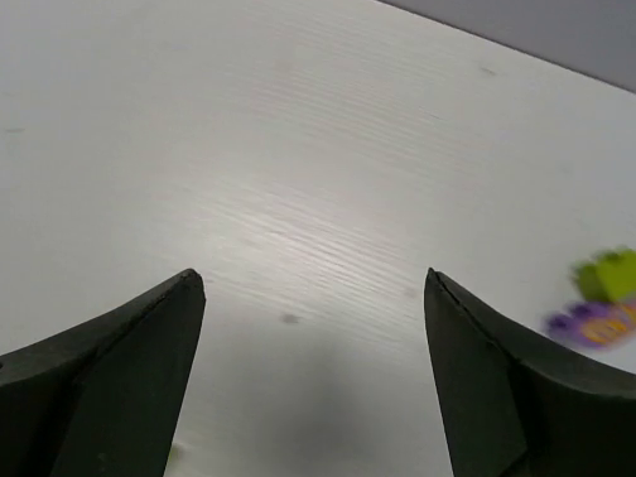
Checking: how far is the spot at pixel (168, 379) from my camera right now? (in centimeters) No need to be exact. 12
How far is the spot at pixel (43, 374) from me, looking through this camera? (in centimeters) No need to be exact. 7
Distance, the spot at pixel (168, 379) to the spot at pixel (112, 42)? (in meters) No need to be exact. 0.27
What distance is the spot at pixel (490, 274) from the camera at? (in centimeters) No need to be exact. 30
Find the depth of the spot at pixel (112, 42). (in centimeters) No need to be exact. 32
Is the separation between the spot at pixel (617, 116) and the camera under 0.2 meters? nope
